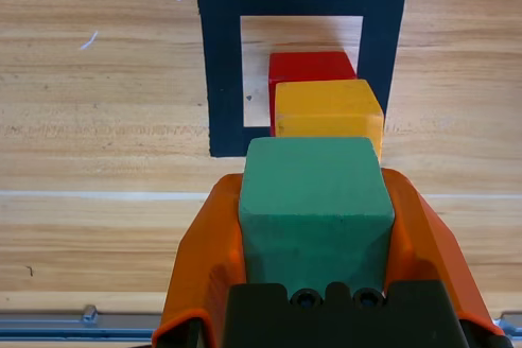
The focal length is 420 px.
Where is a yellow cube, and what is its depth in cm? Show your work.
Pixel: (316, 107)
Edge pixels: (275, 109), (383, 120)
Apparent size = √((383 - 275)² + (120 - 109)²) = 109 px
Physical size ≈ 4.1 cm
Depth = focal length × physical size / apparent size = 420 × 4.1 / 109 = 15.8 cm
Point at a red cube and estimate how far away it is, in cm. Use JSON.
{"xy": [290, 67], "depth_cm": 20.5}
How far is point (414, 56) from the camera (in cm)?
22.3
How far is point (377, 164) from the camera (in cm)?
12.2
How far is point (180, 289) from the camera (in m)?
0.091
